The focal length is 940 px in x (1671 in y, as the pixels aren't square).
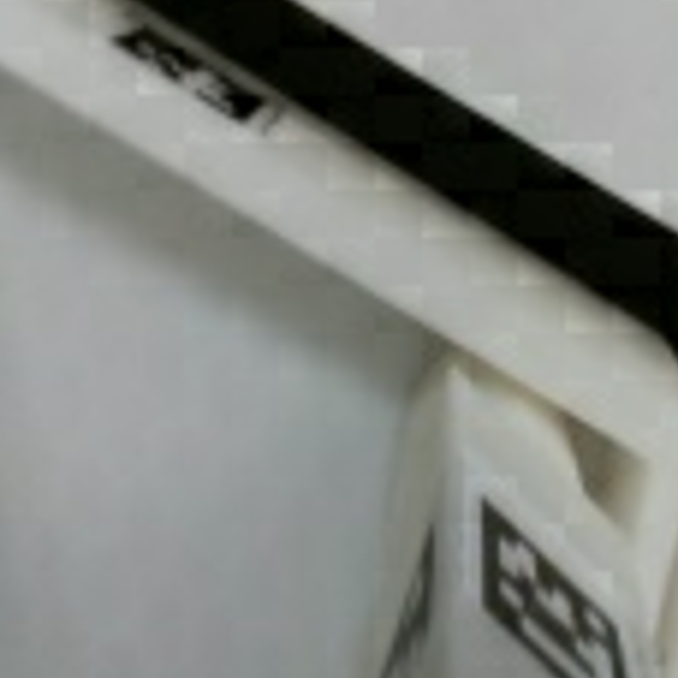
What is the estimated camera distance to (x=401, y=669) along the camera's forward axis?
10.3 centimetres

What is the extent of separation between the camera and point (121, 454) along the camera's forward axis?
0.556ft

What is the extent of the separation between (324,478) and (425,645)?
0.239ft

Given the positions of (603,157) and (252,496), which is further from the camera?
(252,496)

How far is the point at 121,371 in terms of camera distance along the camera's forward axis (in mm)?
167

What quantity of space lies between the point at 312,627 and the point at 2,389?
0.057 m

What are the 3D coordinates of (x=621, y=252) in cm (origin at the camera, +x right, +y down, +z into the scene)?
(4.9, -0.9, 15.8)

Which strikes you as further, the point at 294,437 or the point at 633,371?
the point at 294,437

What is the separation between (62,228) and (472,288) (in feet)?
0.236

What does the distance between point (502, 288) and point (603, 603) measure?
33mm

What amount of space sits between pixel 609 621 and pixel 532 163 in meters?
0.059

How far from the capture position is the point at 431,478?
0.405ft

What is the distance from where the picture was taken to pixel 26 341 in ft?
0.553

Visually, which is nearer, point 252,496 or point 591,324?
point 591,324

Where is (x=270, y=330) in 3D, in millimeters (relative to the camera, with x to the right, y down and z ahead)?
(-11, -1, 164)

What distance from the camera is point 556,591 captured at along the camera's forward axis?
4.24 inches

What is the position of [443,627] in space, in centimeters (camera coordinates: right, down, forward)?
(1.0, 1.6, 8.9)

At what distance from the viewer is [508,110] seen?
5.12 inches

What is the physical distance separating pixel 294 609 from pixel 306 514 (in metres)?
0.011

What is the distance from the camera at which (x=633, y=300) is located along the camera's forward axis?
0.159 meters

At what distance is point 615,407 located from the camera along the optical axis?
132 millimetres
